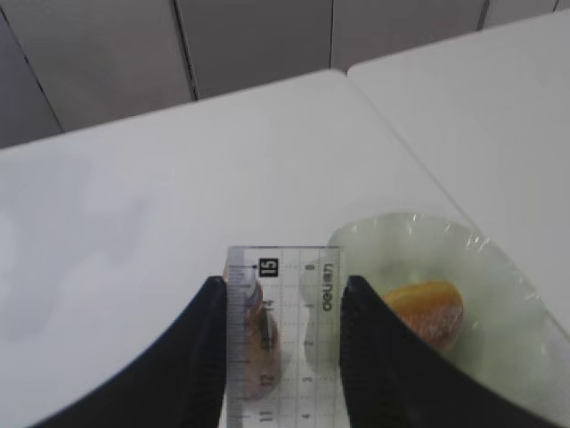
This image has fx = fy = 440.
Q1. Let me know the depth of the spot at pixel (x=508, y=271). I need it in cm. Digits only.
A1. 42.3

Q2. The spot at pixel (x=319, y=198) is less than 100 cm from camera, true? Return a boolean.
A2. true

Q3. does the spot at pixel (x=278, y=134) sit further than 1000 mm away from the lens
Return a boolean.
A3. false

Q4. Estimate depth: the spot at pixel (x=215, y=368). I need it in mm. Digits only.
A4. 92

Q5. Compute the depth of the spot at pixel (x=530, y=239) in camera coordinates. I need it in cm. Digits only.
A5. 50.8

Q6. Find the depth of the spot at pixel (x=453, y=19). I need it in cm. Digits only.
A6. 124.0

